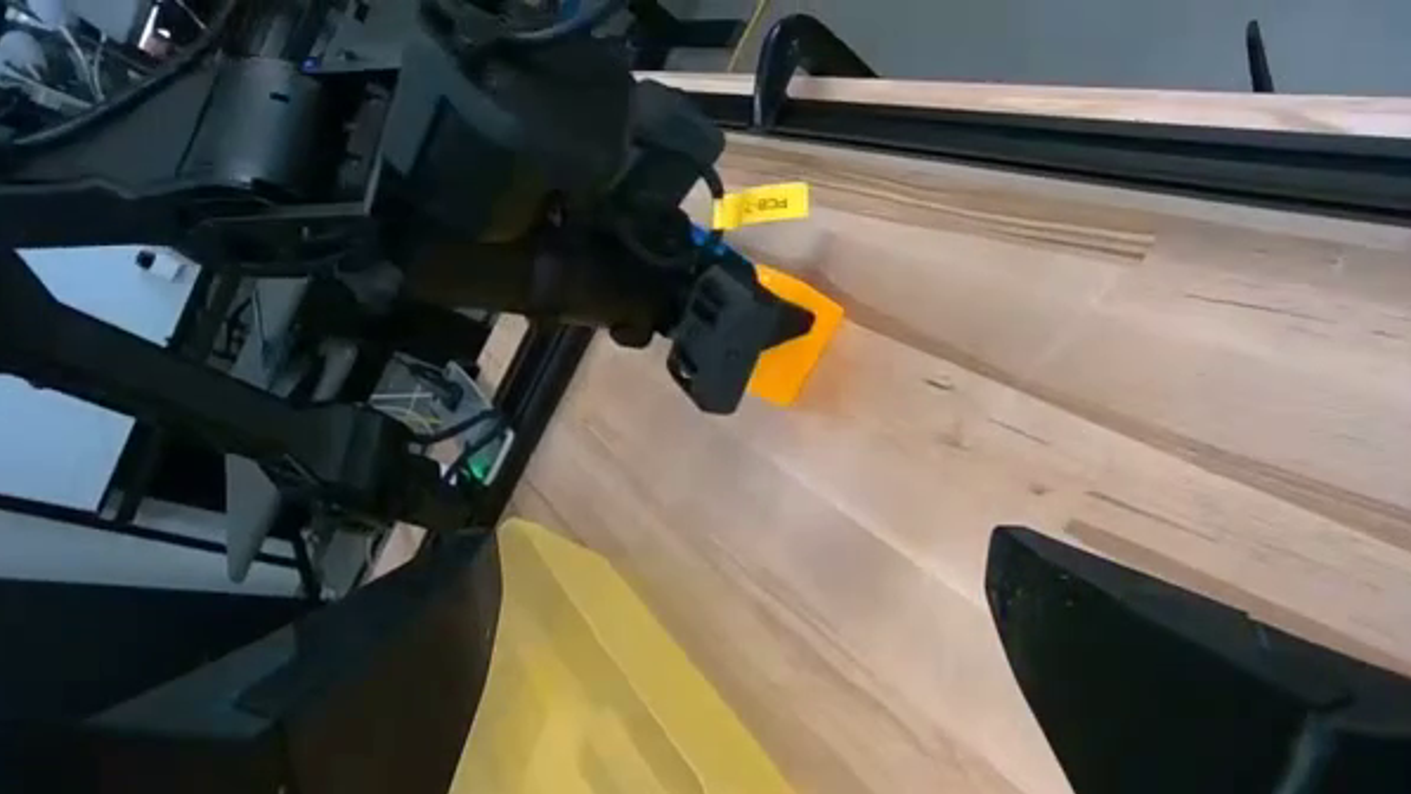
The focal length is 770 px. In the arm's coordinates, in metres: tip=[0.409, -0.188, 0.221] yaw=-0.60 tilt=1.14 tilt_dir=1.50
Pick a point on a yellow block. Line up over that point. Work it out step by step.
Yellow block: pixel (785, 365)
Where the gripper would land: (1245, 735)
Error right in the image ~ -0.147 m
Error up in the image ~ 0.204 m
Image right, in the arm's axes = (cos(yaw), sin(yaw)) = (cos(-0.60), sin(-0.60)) = (0.825, -0.565)
Image up, in the arm's axes = (-sin(yaw), cos(yaw)) = (0.565, 0.825)
Move = error right * image right + error up * image up = -0.147 * (0.825, -0.565) + 0.204 * (0.565, 0.825) = (-0.006, 0.251) m
Goal = tip + move = (0.409, -0.188) + (-0.006, 0.251) = (0.403, 0.063) m
Length of the move = sqrt((-0.006)**2 + 0.251**2) = 0.251 m
Lined up before moving (within 0.02 m)? 0.251 >= 0.02, so no
